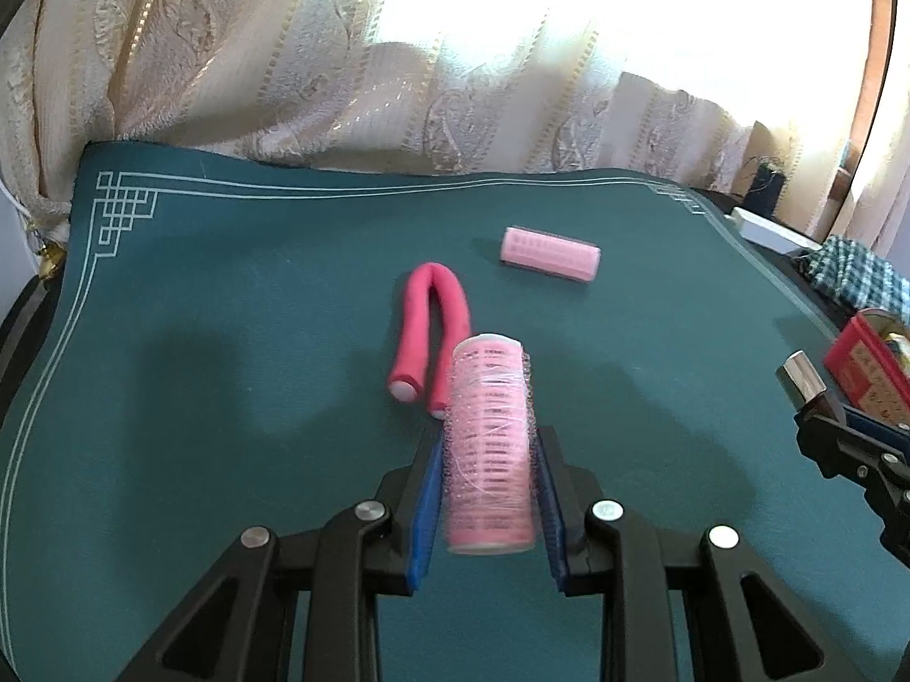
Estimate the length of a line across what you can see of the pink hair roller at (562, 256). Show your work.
True span ≈ 7.2 cm
Opposite edges: (502, 243), (598, 265)
Span in the image = √((598 - 502)² + (265 - 243)²) = 98 px
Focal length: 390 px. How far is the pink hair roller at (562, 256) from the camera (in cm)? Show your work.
Depth = focal length × true span / span in the image = 390 × 7.2 / 98 = 28.7 cm
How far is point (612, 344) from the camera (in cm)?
24.0
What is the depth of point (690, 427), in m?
0.196
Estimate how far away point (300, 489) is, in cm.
14.7
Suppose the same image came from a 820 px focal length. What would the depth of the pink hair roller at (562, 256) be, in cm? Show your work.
Depth = focal length × true span / span in the image = 820 × 7.2 / 98 = 60.2 cm
